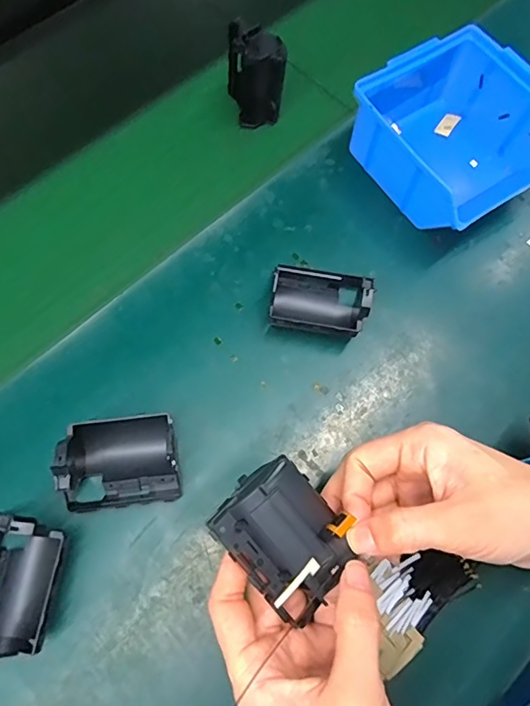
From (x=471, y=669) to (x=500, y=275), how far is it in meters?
0.275

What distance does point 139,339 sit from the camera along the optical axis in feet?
1.173

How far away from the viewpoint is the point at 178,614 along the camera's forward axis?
30.1 cm

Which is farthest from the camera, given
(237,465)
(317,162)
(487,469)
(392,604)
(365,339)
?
(317,162)

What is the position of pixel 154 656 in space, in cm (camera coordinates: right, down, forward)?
(-6.6, 18.0, 29.3)

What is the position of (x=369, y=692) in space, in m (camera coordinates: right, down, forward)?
(0.042, 0.138, 0.201)

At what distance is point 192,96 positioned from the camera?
45.8 centimetres

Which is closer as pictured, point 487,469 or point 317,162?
point 487,469

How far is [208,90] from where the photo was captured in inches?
18.16

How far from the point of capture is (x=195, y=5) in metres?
1.109

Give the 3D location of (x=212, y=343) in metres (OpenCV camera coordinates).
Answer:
(-0.038, -0.007, 0.358)

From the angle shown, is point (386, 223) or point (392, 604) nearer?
point (392, 604)

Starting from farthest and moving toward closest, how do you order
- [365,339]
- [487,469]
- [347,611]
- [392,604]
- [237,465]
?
1. [365,339]
2. [237,465]
3. [392,604]
4. [487,469]
5. [347,611]

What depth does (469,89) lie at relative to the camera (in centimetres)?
41.6

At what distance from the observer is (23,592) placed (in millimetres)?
300

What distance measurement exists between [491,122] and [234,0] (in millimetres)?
1068

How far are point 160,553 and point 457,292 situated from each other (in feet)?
0.938

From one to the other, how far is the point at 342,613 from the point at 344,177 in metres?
0.329

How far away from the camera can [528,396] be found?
0.361 metres

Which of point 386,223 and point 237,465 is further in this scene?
point 386,223

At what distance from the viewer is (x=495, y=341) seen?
374mm

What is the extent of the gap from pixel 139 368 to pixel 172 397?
0.032 m

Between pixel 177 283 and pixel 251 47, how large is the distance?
0.642 feet
